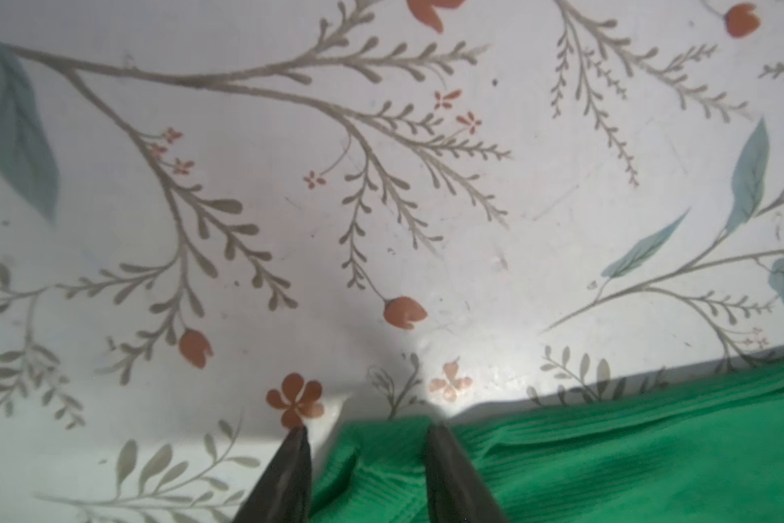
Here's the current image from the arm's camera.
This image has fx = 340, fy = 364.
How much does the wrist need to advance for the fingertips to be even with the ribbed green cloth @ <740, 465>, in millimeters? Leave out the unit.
12

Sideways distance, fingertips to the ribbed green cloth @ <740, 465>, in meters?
right by 0.129

